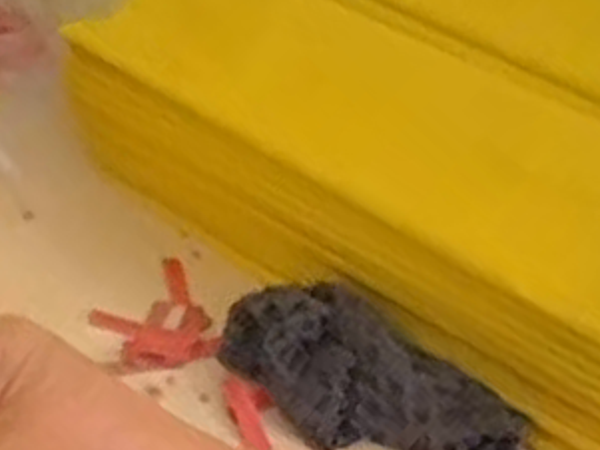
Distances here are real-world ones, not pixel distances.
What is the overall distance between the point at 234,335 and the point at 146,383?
53mm

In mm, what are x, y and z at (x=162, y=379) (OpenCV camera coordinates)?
(-71, 80, 650)

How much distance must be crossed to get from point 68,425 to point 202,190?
1.249 ft

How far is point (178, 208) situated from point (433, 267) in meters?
0.18

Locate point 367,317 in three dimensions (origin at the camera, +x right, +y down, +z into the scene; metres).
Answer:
(0.035, 0.047, 0.646)

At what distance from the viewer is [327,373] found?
2.072ft

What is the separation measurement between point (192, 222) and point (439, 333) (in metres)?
0.17

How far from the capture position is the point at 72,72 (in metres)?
0.73

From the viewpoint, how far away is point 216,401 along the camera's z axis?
2.104 ft

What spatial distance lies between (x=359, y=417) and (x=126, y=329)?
0.14 meters

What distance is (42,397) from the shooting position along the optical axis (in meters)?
0.33

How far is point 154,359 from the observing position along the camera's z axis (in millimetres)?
664

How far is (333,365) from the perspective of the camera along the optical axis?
0.63 meters

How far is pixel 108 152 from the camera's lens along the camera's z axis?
29.43 inches

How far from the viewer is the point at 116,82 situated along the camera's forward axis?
0.70 m

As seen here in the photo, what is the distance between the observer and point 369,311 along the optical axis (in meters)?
0.65

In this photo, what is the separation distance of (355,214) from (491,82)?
0.372ft

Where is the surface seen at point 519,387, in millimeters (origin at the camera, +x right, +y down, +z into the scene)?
(108, 80, 627)
